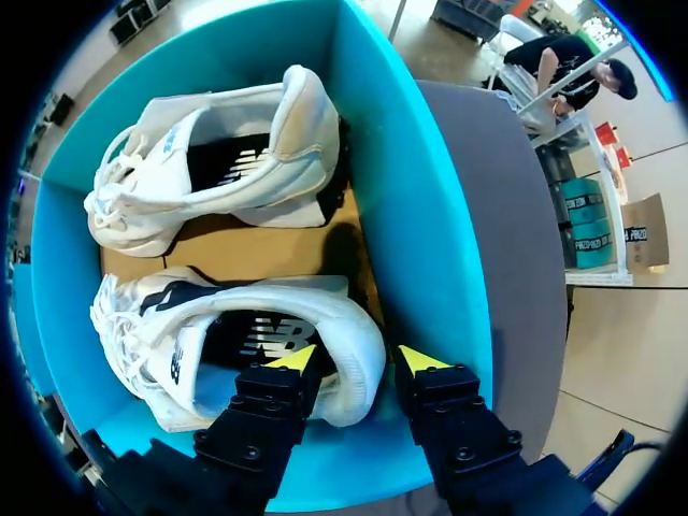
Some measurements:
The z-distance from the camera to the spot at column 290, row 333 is 148 millimeters.
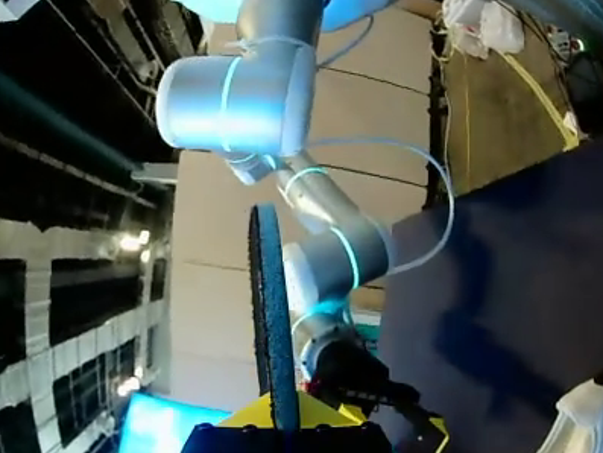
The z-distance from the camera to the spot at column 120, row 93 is 6211 millimeters.
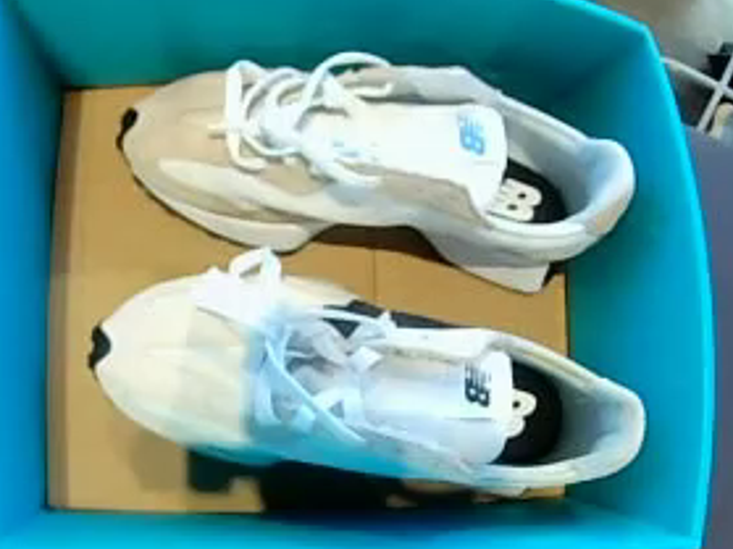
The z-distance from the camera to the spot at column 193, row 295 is 255 millimeters.
